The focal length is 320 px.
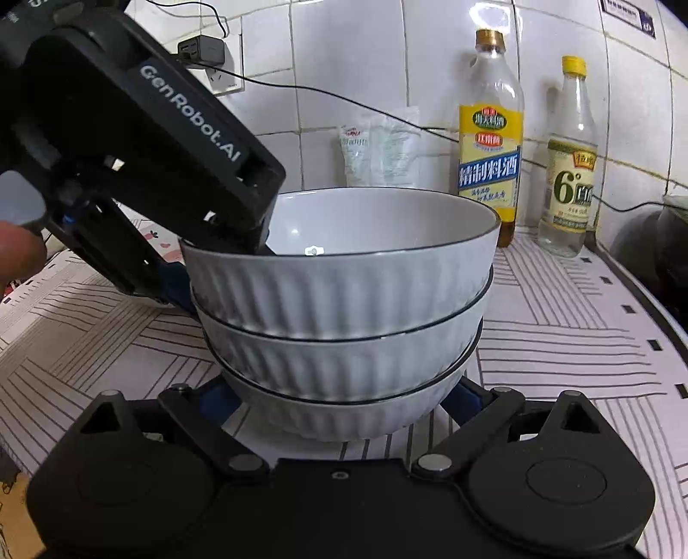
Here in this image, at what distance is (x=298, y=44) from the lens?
32.6 centimetres

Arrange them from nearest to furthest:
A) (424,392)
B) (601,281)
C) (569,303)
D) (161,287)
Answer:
(424,392)
(161,287)
(569,303)
(601,281)

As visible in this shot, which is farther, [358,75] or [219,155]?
[358,75]

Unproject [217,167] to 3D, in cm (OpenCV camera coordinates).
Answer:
(-2.7, -2.8, 6.1)

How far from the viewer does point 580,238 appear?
1.017 ft

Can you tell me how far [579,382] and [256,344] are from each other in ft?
0.673

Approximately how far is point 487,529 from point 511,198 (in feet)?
1.160

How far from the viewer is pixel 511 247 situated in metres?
0.342

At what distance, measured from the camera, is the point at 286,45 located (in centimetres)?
32.8

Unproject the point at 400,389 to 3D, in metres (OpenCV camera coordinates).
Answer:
(0.015, 0.024, 0.080)

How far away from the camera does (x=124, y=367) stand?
0.193m

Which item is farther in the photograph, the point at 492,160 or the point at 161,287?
the point at 492,160

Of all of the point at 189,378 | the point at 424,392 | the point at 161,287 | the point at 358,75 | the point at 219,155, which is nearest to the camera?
the point at 219,155

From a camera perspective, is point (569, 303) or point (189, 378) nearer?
point (189, 378)

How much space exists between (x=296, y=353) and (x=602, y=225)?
0.523m

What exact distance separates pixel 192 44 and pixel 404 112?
0.955 ft

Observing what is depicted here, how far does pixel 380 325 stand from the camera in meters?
0.069

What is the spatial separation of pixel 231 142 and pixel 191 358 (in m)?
0.181

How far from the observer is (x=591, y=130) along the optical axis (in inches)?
9.64

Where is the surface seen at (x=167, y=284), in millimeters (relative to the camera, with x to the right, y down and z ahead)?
(-84, -6, 135)

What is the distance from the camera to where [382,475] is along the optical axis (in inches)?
2.14

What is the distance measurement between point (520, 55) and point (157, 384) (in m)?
0.526

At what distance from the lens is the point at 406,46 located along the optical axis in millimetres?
310
